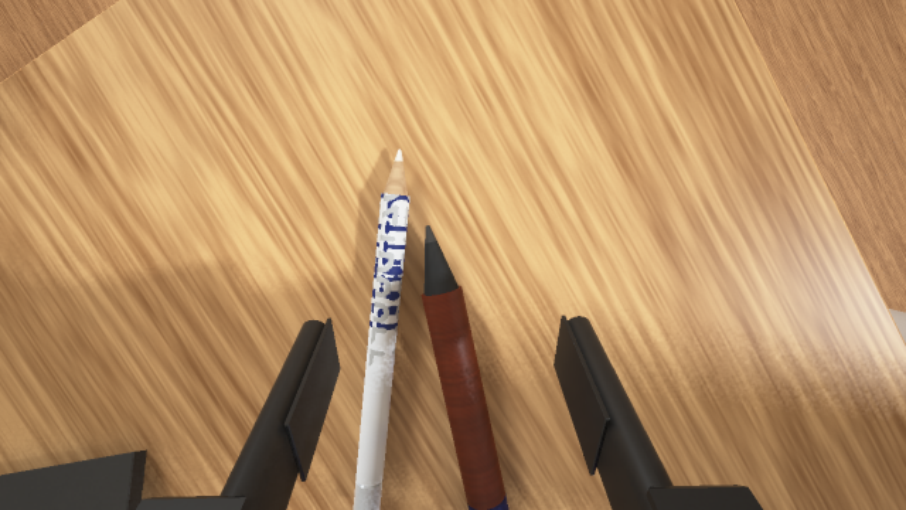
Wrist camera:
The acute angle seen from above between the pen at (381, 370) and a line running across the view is 84°.
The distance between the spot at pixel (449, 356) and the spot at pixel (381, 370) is 1.1 inches.
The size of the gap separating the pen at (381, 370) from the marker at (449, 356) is 0.3 inches.
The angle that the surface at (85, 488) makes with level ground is 26°.
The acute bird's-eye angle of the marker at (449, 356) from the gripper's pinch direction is 79°.
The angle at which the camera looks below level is 84°.
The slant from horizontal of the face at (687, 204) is 0°.
